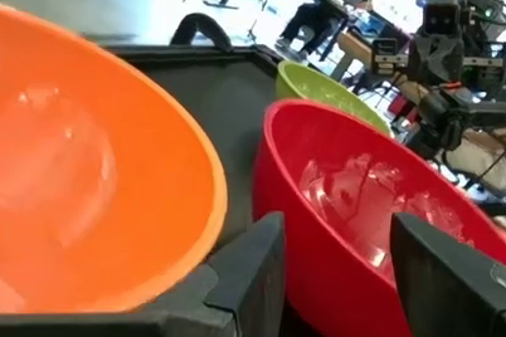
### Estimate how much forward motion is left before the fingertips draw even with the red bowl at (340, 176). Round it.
about 12 inches

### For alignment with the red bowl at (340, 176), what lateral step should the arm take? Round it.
1 inch right

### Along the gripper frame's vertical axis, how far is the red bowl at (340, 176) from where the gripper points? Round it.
down: 4 inches

